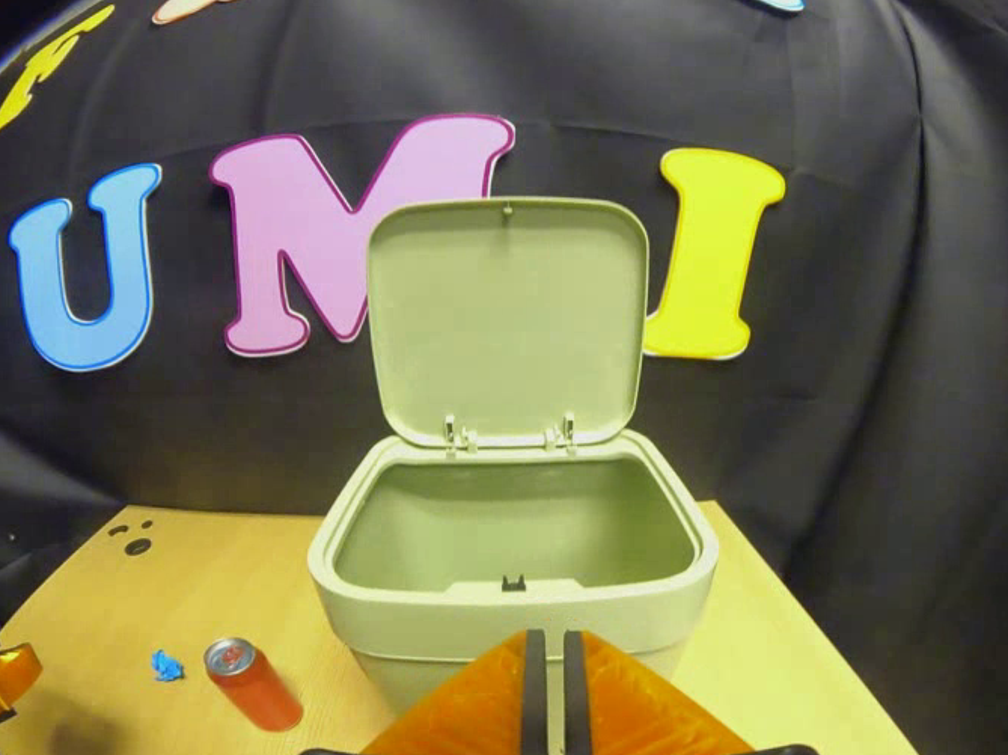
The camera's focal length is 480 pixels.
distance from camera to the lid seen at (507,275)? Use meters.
Approximately 0.298m.

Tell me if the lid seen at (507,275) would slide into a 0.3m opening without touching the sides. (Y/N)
Y.

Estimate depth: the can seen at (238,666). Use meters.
Approximately 0.293m.

